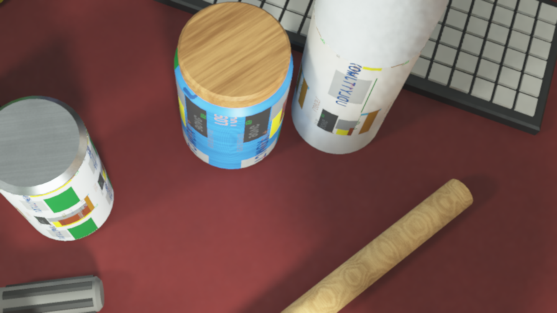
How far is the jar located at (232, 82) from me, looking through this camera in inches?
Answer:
around 17.4 inches
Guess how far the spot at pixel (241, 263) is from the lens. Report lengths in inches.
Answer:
around 20.9 inches
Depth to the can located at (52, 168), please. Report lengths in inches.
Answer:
around 16.5 inches
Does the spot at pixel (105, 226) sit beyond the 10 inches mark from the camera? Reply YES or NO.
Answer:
YES
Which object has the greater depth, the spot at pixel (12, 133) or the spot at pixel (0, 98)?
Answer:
the spot at pixel (0, 98)
